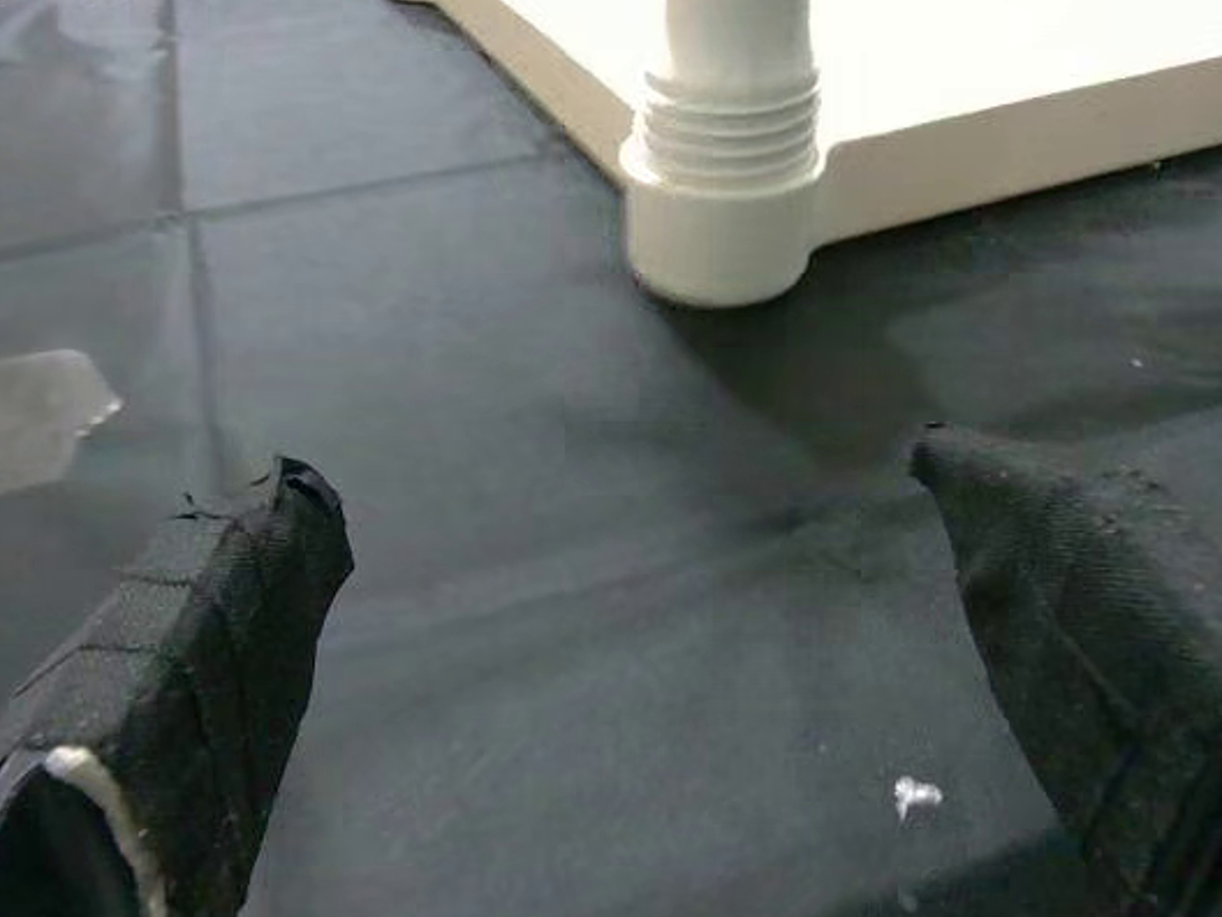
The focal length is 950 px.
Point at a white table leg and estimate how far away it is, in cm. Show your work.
Pixel: (720, 163)
Edge pixels: (651, 64), (813, 68)
Apparent span = √((813 − 651)² + (68 − 64)²) = 162 px
Real span ≈ 3.8 cm
Distance from the camera = focal length × real span / apparent span = 950 × 3.8 / 162 = 22.3 cm
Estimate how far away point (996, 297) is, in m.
0.26
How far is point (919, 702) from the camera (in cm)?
16.4
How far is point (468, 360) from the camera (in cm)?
24.7
